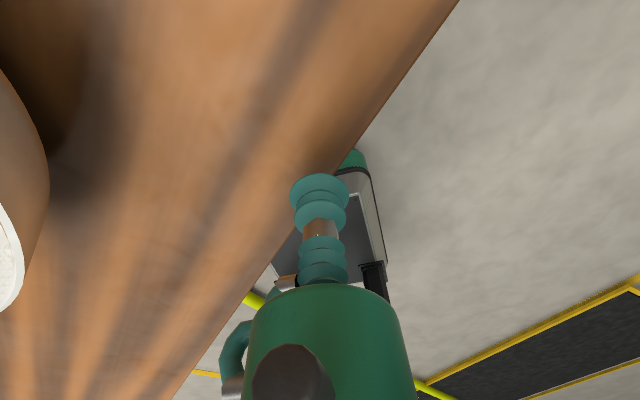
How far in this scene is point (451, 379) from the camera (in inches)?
103.99

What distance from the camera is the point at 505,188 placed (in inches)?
50.06

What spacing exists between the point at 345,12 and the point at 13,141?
10.4cm

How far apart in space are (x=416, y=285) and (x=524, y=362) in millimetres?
1560

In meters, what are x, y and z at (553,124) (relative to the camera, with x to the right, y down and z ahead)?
(0.842, -0.272, 1.083)

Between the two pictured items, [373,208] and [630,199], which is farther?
[630,199]

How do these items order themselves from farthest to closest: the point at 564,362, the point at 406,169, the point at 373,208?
the point at 564,362, the point at 406,169, the point at 373,208

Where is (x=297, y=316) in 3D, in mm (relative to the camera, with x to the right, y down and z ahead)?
(-5, 25, 65)

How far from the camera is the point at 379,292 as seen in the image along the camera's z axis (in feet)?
3.527

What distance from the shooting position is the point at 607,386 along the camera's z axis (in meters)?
2.978

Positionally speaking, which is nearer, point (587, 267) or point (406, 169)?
point (406, 169)

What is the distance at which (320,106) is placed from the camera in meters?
0.118

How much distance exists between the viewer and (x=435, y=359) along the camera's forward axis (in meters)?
2.417

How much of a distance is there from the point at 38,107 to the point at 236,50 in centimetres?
8.1

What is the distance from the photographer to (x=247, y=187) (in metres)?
0.143

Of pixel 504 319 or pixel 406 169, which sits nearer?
pixel 406 169

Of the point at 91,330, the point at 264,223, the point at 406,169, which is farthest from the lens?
the point at 406,169

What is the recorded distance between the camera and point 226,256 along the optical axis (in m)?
0.176

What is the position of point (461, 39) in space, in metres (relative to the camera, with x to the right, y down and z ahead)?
(0.420, -0.476, 0.891)

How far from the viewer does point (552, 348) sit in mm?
2280

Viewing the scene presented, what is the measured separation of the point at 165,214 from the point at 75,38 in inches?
3.18

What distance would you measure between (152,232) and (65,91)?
3.00 inches

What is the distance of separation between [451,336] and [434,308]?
453 mm
